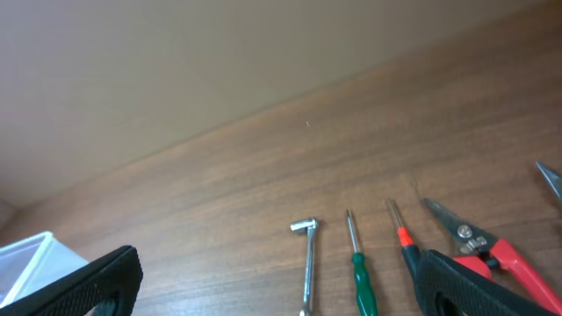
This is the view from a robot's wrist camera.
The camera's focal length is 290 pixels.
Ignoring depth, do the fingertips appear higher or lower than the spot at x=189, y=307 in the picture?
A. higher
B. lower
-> A
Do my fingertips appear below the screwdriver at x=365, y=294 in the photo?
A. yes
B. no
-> B
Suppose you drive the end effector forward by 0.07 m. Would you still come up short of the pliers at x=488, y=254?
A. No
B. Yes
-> B
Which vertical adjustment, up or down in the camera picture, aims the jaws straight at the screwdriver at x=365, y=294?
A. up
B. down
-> B
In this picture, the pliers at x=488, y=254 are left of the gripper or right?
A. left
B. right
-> B
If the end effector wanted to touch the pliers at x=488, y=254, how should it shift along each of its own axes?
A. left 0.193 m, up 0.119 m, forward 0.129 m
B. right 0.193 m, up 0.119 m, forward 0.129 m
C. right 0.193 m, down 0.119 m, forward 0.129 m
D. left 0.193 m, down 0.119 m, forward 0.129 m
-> C
